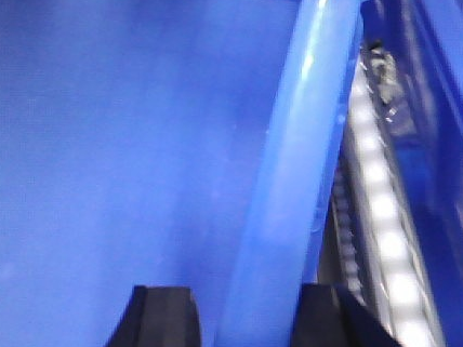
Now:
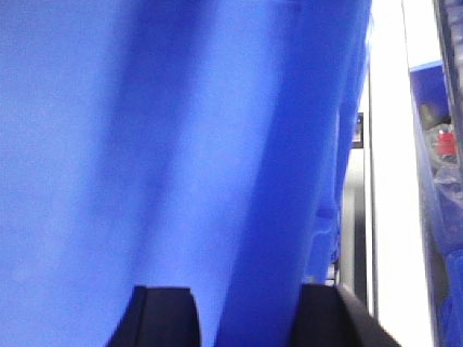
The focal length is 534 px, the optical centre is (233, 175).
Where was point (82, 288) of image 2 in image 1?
[66, 284]
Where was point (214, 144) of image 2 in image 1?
[200, 139]
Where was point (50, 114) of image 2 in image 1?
[33, 108]
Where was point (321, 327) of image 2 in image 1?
on the gripper
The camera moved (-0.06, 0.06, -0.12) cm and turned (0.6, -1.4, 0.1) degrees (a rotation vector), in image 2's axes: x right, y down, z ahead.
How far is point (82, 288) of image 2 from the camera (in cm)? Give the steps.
Match in image 1: (66, 284)
Lens distortion: small
Corrected for the turn = (66, 284) rotated by (-0.6, 1.4, -0.1) degrees = (80, 289)
Shift in x = 80 - 82 = -2 px, too small to triangulate
Estimated depth ~ 28.1 cm
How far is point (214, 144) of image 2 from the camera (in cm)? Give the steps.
Match in image 1: (200, 139)
Lens distortion: small
Corrected for the turn = (200, 139) rotated by (-0.6, 1.4, -0.1) degrees = (213, 145)
Shift in x = 213 - 214 = -1 px, too small to triangulate
Estimated depth ~ 30.5 cm
